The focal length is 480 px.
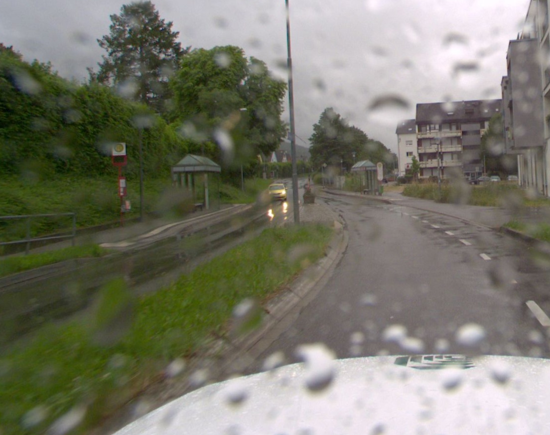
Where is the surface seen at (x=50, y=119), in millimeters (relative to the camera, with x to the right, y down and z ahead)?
(-7886, -3740, 21306)

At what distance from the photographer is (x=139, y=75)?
2587 inches

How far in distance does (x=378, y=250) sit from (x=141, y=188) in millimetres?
19502

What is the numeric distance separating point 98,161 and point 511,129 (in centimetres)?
2468

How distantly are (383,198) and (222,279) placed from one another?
1207 inches

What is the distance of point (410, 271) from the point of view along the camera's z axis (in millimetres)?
7660

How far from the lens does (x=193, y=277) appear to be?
22.9 ft

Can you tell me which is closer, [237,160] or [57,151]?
[57,151]

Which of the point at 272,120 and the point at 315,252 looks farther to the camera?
the point at 272,120

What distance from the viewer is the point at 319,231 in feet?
38.7

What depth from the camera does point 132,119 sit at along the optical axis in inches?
1083

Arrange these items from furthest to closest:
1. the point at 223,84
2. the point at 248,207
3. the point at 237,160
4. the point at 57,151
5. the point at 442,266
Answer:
the point at 223,84 → the point at 237,160 → the point at 248,207 → the point at 57,151 → the point at 442,266

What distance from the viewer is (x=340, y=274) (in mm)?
8100

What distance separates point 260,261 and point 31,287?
550cm

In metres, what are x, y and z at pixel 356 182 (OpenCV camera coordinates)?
(8.98, -3.73, 53.11)

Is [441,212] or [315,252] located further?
[441,212]

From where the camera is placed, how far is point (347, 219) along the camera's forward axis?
19233 millimetres

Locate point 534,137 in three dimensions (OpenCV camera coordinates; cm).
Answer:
(1588, -478, 2678)

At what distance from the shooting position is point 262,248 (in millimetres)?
8463

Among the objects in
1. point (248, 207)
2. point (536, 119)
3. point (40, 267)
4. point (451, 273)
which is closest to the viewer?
point (451, 273)

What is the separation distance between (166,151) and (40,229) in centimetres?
1751

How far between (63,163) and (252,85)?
34.2 meters

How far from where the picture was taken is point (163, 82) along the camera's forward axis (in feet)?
208
